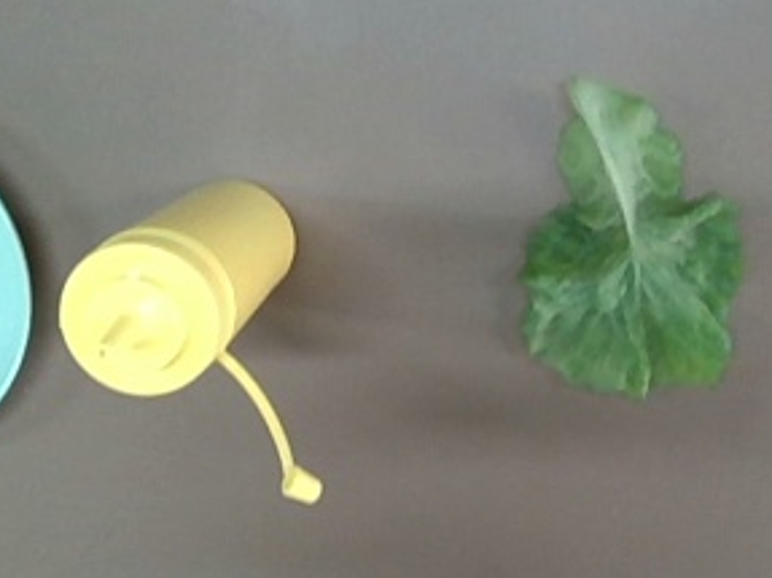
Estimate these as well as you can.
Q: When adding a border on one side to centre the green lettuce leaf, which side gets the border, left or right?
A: Right
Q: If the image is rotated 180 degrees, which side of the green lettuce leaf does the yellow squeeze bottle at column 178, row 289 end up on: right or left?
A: Right
